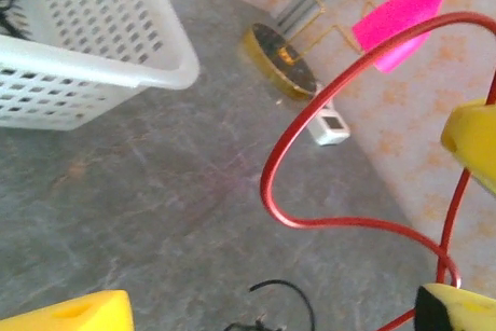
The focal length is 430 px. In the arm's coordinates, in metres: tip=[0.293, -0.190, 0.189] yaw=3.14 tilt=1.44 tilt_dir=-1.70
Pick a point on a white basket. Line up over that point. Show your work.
White basket: at (102, 27)
Spot straight below the gripper: below the picture
Error right in the picture: about -0.075 m
Error up in the picture: about 0.264 m
Picture right, in the arm's axes = (cos(yaw), sin(yaw)) = (cos(3.14), sin(3.14)) = (-1.000, 0.002)
Picture up, in the arm's axes = (-sin(yaw), cos(yaw)) = (-0.002, -1.000)
Move = error right * picture right + error up * picture up = -0.075 * (-1.000, 0.002) + 0.264 * (-0.002, -1.000) = (0.074, -0.264) m
Goal = tip + move = (0.293, -0.190) + (0.074, -0.264) = (0.367, -0.454) m
Distance to move = sqrt(0.074^2 + (-0.264)^2) = 0.274 m
Lined up before the move (within 0.02 m)? 0.274 >= 0.02, so no
